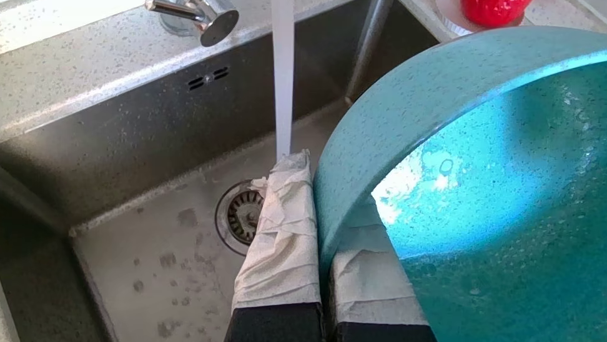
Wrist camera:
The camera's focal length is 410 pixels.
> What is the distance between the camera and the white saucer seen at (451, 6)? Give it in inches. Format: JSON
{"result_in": 19.1}
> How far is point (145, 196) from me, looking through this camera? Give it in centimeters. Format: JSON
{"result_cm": 56.2}
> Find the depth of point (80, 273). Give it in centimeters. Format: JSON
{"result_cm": 49.3}
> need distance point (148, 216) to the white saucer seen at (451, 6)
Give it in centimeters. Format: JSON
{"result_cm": 46.9}
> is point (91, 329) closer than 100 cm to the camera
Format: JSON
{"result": true}
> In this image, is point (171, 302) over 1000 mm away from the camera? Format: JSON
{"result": false}
